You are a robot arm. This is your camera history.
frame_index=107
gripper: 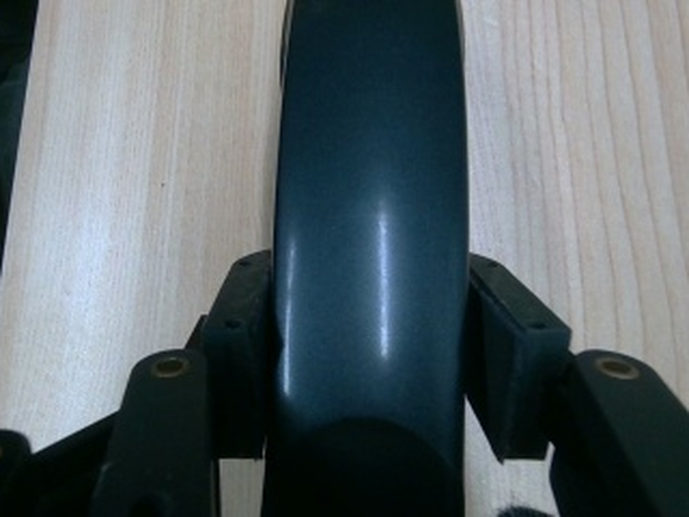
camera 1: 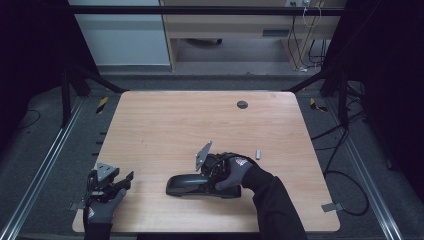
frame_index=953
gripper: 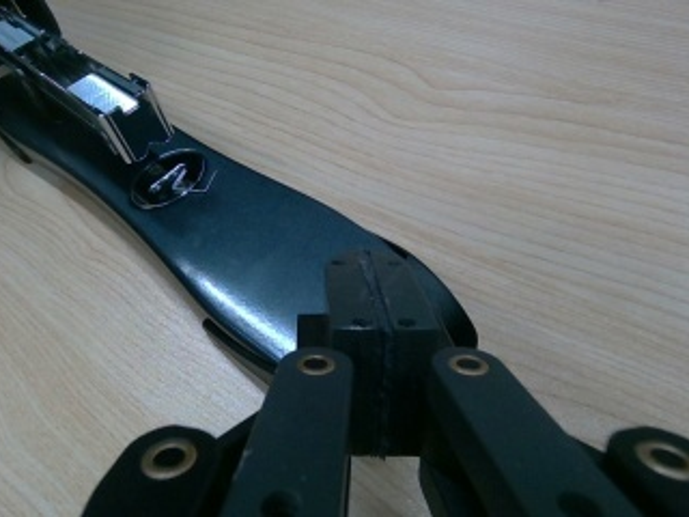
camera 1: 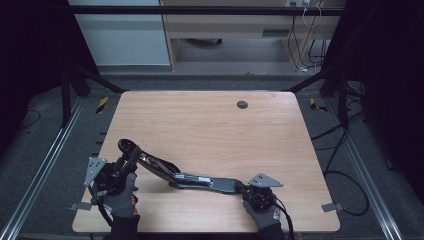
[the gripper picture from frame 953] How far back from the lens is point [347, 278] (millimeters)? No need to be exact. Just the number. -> 94
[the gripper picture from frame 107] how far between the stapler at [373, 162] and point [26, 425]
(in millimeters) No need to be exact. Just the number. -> 152
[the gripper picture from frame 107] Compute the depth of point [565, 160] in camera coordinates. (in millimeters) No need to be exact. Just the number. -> 169
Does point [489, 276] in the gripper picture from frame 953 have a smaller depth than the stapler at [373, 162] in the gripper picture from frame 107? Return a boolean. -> False
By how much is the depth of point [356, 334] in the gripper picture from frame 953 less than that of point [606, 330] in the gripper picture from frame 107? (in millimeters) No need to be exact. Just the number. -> 80
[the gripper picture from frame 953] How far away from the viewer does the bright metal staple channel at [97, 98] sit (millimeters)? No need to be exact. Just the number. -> 150
